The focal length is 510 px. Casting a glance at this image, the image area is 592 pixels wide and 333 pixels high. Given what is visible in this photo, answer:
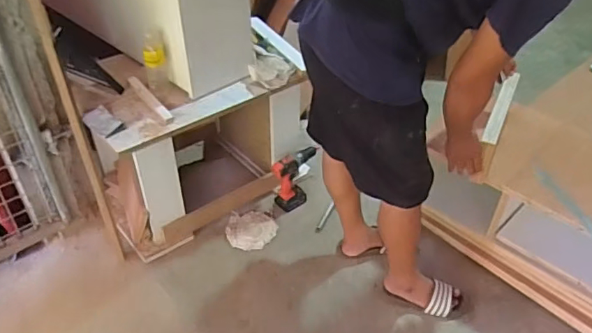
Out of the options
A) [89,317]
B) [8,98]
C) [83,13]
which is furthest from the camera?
[83,13]

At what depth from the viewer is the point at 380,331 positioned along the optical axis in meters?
1.559

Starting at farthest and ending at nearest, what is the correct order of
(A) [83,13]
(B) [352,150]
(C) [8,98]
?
(A) [83,13]
(C) [8,98]
(B) [352,150]

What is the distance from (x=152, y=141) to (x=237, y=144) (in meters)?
0.700

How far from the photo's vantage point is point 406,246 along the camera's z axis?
1.442m

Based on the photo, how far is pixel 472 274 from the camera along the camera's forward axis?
1.683m

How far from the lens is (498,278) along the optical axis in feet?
5.407

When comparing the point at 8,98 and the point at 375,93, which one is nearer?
the point at 375,93

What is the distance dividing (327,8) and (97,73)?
0.832 m

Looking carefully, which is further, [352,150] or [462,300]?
[462,300]

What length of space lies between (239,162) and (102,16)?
75.5 centimetres

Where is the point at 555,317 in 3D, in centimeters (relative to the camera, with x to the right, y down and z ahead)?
(79.2, 46.1, 154.9)

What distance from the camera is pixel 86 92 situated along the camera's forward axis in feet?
5.285

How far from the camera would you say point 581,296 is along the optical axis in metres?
1.505

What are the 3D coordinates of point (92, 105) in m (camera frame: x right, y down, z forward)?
(-0.644, -0.194, 1.612)

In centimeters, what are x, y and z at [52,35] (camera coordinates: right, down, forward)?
(-64.5, -34.7, 135.1)

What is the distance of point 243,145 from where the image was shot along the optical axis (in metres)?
2.115

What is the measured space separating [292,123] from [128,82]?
59.2 cm

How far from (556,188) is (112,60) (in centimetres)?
146.4

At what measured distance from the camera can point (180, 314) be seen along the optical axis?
1561 millimetres

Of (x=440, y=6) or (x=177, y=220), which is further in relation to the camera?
(x=177, y=220)

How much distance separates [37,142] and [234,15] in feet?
2.424

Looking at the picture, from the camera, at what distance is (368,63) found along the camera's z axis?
1.096 m
